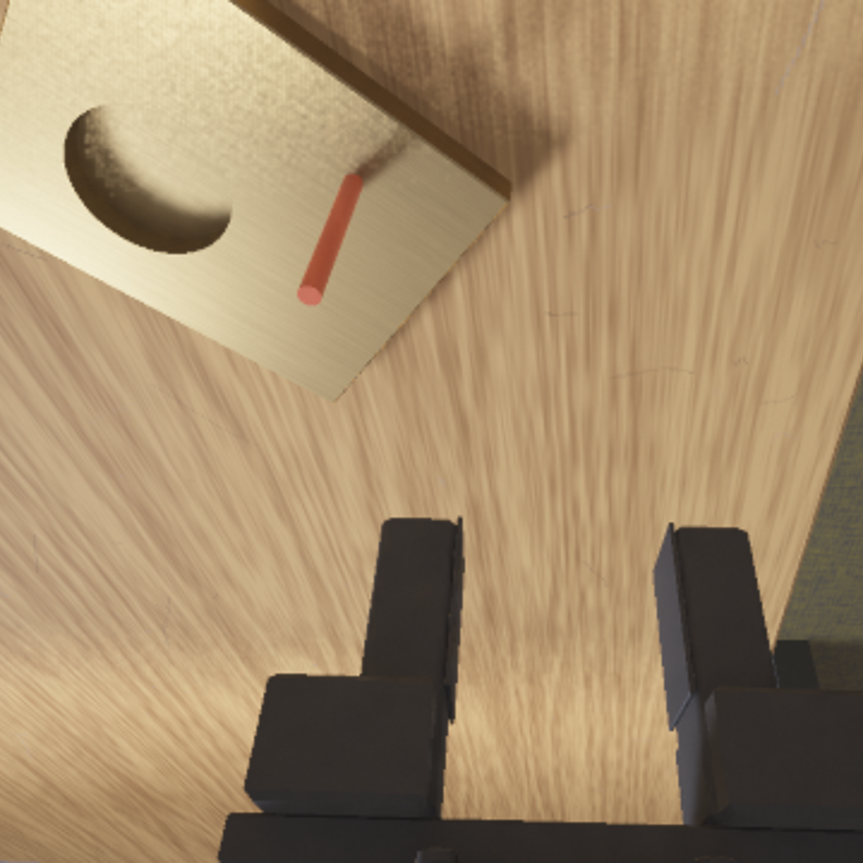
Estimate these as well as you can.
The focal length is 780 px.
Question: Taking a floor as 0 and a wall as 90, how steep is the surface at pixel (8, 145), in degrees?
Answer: 0

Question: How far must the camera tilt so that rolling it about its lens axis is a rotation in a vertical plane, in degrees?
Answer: 43

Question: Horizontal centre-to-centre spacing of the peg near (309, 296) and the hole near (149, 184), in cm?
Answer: 5

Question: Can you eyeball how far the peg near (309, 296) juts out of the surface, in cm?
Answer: 4

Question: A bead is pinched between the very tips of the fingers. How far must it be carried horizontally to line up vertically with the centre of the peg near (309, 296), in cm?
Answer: 5

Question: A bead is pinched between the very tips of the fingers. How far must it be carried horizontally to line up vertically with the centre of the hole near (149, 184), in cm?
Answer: 10

